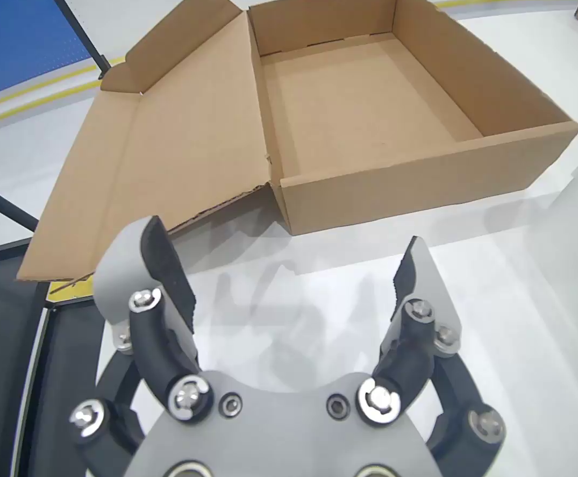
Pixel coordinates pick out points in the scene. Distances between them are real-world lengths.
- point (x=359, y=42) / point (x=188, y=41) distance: 24cm.
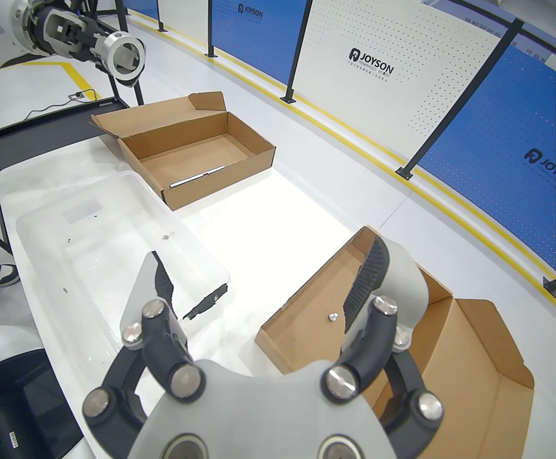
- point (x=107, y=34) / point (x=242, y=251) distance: 37cm.
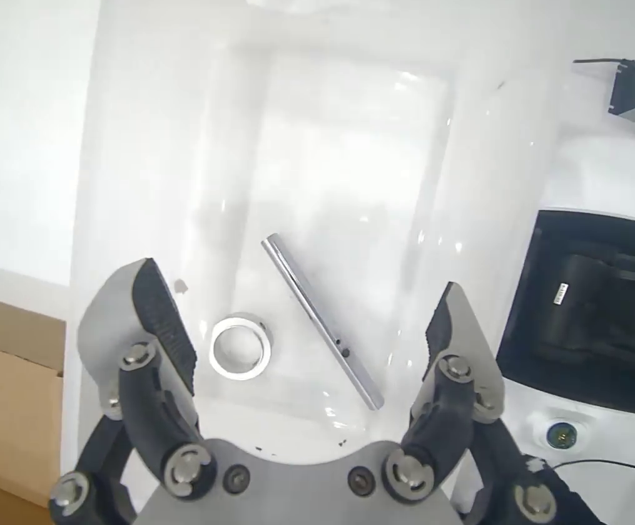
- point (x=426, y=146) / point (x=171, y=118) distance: 18cm.
